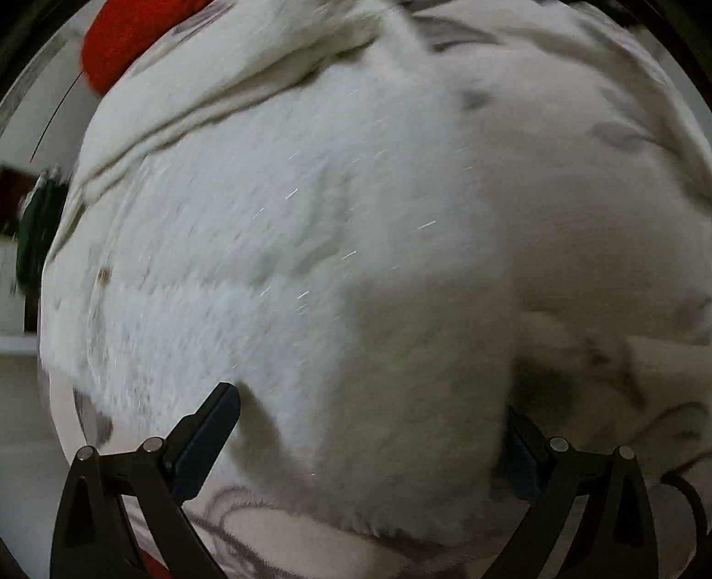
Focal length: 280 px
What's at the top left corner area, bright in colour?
It's a red, rounded, soft-looking item, only partly in view.
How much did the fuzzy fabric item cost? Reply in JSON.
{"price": null, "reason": "can't tell from the photo"}
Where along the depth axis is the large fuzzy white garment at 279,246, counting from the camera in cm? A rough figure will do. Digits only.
12
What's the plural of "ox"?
Oxen
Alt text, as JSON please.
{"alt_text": "A gripper's two dark fingers over a fuzzy white cloth item lying on patterned bedding"}
